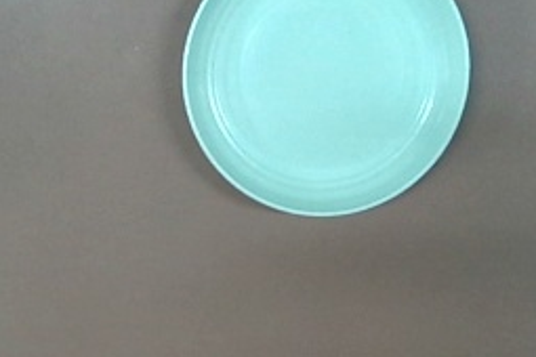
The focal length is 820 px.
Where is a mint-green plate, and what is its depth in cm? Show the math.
Location: (328, 53)
Endpoints: (183, 71), (467, 71)
Size in pixels = 467 - 183 = 284 px
Physical size: about 19.7 cm
Distance from the camera = focal length * physical size / size in pixels = 820 * 19.7 / 284 = 56.9 cm
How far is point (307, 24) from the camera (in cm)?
57.5
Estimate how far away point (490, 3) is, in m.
0.573
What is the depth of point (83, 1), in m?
0.578
